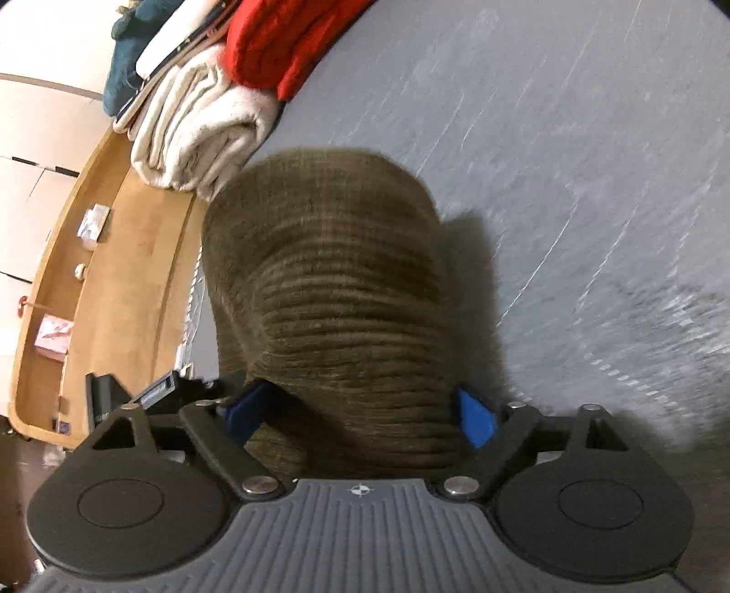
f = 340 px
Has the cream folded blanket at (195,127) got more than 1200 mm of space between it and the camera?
No.
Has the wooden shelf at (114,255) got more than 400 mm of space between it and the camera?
Yes.
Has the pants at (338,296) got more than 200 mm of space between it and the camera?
No.
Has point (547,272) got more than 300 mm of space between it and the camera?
No.
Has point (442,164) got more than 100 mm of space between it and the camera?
Yes.
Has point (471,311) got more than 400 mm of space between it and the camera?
No.
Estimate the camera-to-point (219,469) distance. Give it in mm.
61
